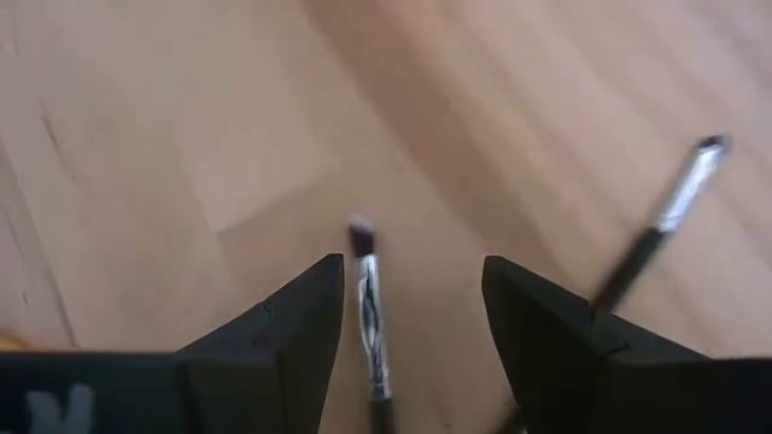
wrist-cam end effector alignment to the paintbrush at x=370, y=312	Left: 0.6 inches, then down: 0.5 inches
